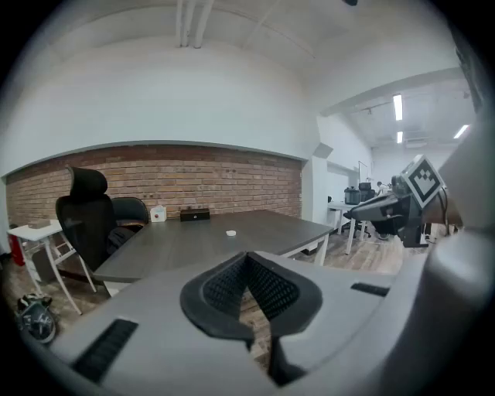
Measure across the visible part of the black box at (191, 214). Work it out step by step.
Actual span: about 24.6 cm
Opposite edges: (179, 215), (209, 213)
Span in pixels = sqrt((209 - 179)^2 + (215 - 213)^2) = 30 px
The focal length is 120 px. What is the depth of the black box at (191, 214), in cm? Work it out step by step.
Depth = focal length * actual span / span in pixels = 120 * 24.6 / 30 = 98.4 cm
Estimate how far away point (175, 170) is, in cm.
97.2
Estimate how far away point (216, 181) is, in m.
1.15
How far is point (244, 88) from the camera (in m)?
1.07
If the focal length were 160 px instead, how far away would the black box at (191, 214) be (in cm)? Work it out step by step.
Depth = focal length * actual span / span in pixels = 160 * 24.6 / 30 = 131.2 cm
